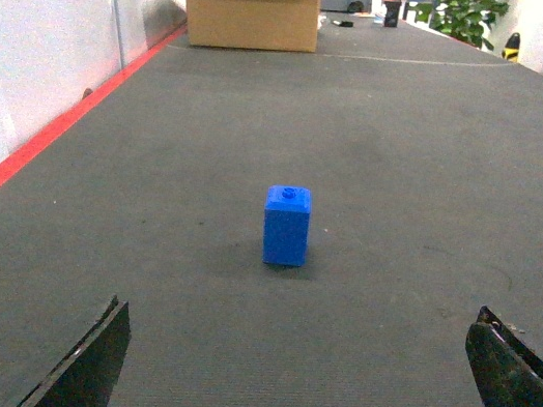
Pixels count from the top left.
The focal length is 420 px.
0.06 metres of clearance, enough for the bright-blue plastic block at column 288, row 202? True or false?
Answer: True.
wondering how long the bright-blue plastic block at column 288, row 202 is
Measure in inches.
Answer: 3.3 inches.
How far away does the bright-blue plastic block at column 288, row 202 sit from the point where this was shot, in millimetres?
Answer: 419 millimetres.
